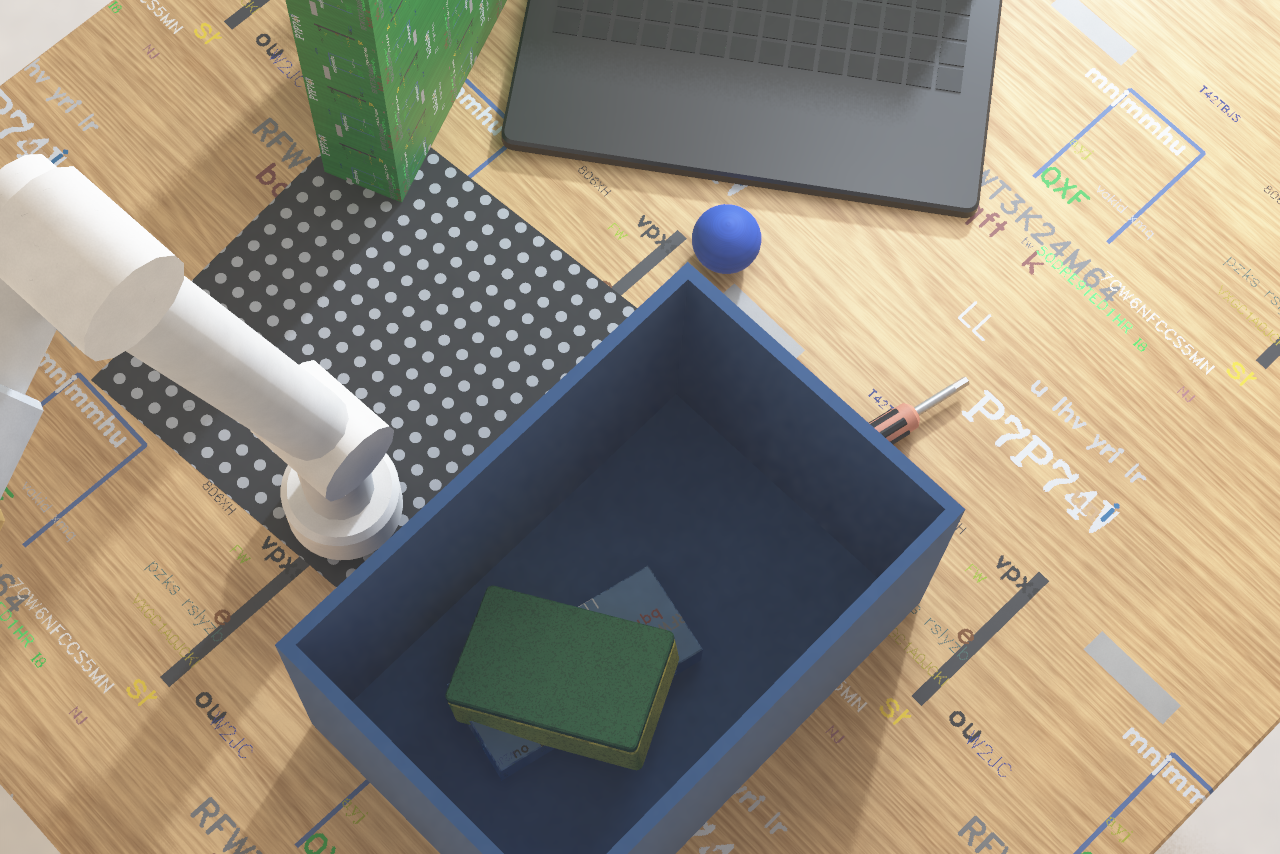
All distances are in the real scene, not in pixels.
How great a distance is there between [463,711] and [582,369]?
21.1cm

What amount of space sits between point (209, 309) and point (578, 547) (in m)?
0.41

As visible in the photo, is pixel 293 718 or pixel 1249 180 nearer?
pixel 293 718

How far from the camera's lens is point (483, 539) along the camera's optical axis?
1.28 meters

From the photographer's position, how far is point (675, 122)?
4.713ft

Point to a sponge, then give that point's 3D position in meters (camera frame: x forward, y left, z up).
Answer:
(564, 676), at (1.261, 0.042, -0.138)

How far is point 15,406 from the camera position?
1015mm

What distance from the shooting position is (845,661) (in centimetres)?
125.6

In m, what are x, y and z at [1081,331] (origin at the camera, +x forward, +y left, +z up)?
(1.405, -0.272, 0.059)

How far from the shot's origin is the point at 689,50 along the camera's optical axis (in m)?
1.45

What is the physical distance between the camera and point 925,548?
3.849 ft

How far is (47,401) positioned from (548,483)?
31.7cm

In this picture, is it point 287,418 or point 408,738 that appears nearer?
point 287,418

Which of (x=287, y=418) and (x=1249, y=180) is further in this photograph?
(x=1249, y=180)

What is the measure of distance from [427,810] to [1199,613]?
1.578 ft

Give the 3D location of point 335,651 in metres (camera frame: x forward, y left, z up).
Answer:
(1.210, 0.162, -0.119)

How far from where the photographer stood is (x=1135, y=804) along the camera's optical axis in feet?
4.27

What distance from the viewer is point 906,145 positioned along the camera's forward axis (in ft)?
4.71
